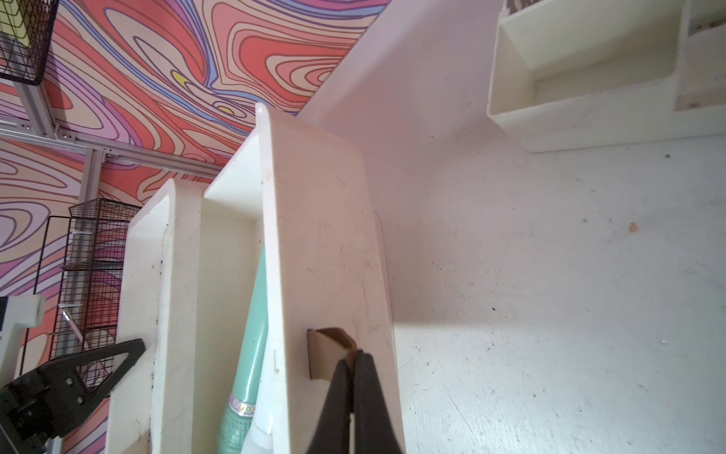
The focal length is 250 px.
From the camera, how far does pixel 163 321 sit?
0.627ft

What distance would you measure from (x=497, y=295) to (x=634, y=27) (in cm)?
20.5

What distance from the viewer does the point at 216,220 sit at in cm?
23.2

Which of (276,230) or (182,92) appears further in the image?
(182,92)

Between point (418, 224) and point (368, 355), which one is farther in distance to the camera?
point (418, 224)

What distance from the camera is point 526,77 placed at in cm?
21.6

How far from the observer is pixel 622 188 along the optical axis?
0.19 metres

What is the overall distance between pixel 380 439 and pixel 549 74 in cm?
28.5

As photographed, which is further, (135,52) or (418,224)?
(135,52)

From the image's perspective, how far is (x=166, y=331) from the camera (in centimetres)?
18.7

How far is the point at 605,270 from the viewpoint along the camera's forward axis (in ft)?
0.63

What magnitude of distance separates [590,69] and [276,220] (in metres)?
0.27

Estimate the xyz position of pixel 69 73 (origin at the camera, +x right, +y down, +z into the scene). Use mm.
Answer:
(-538, -274, 483)

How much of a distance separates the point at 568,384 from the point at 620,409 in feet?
0.09

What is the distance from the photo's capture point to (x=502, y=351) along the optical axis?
0.24m

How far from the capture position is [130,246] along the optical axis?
1.079 feet

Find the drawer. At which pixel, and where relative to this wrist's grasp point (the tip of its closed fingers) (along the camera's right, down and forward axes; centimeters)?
[326,235], offset (-1.4, -4.6, 4.0)

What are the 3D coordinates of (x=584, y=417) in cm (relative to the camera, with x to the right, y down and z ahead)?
(17.7, 13.5, 19.3)
